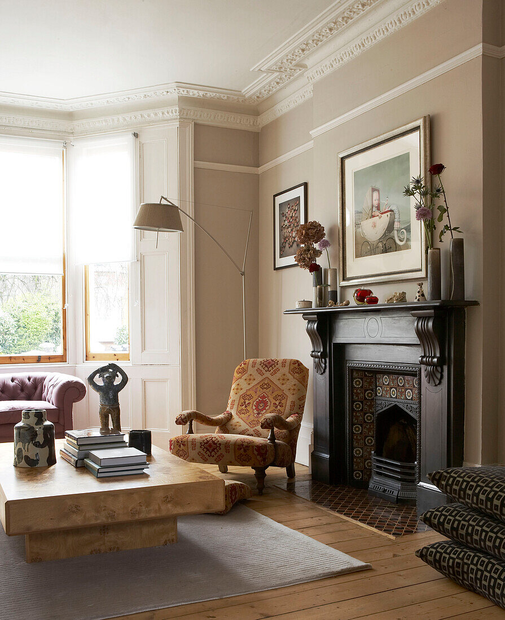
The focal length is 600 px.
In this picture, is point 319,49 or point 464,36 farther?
point 319,49

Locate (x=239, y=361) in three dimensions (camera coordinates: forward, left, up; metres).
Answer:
(5.86, 0.13, -0.50)

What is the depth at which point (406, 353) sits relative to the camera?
372cm

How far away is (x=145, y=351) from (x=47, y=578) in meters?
3.18

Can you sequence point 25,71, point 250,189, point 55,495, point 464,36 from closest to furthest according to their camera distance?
point 55,495 < point 464,36 < point 25,71 < point 250,189

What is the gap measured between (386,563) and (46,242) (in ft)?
14.7

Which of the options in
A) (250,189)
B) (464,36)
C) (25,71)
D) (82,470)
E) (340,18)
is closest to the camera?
(82,470)

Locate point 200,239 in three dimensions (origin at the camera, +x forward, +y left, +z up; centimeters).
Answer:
(573, 50, 68)

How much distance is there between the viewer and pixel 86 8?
13.4ft

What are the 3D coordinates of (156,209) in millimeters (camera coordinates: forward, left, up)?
(4332, 694, 728)

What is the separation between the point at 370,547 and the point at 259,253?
3.47m

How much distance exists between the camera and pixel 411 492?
380 cm

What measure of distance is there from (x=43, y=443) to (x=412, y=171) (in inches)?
105

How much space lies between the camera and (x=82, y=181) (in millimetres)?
5938

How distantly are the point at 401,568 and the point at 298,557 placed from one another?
470 millimetres

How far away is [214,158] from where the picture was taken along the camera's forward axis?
5.82 metres

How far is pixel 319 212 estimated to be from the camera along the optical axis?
15.5ft

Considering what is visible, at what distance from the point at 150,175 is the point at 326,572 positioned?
4167 millimetres

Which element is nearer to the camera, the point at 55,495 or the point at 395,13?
the point at 55,495

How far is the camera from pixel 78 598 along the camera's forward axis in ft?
7.84

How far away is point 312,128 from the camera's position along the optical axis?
505 centimetres

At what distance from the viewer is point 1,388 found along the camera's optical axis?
5371 millimetres
